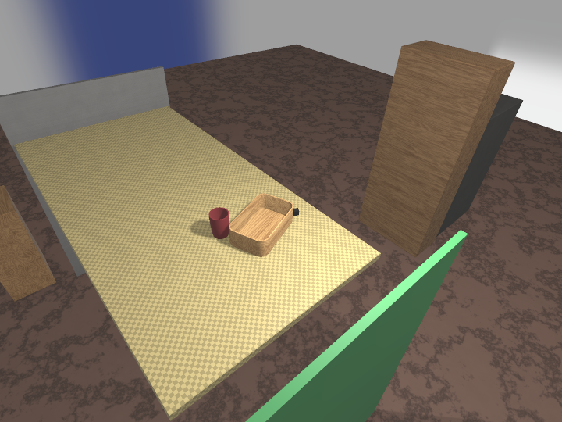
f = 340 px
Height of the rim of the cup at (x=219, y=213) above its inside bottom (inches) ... 3.4
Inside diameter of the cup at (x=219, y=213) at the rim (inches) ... 2.3
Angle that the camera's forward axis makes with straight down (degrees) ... 51
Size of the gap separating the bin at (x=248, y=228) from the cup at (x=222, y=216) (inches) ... 0.4
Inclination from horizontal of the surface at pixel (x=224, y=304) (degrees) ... 0
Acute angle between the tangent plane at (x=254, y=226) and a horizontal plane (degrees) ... 0
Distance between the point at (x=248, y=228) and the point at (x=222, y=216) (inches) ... 4.0
